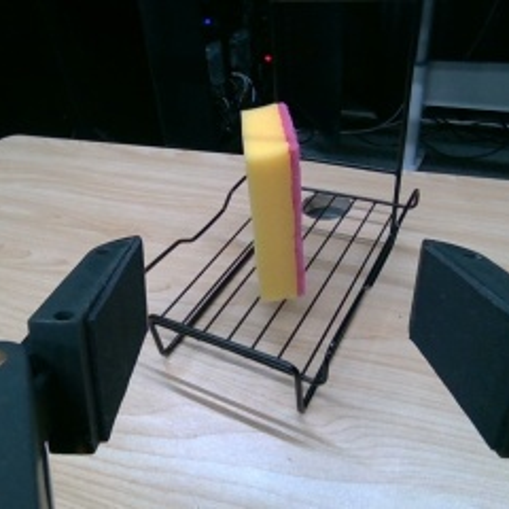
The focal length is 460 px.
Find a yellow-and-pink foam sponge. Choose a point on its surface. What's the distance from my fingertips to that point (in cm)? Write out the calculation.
Where the fingertips would meet: pixel (277, 281), depth ≈ 11.2 cm
Yellow-and-pink foam sponge: pixel (272, 200), depth ≈ 26.2 cm
Forward = object depth − fingertip depth = 26.2 − 11.2 = 15.0 cm
Right of the fingertips ≈ 0.9 cm
Down from the fingertips ≈ -3.7 cm
Distance = √(forward² + right² + down²) = √(15.0² + 0.9² + (-3.7)²) = 15.5 cm
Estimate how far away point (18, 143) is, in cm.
70.4
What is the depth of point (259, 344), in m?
0.327
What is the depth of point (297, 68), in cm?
161.3
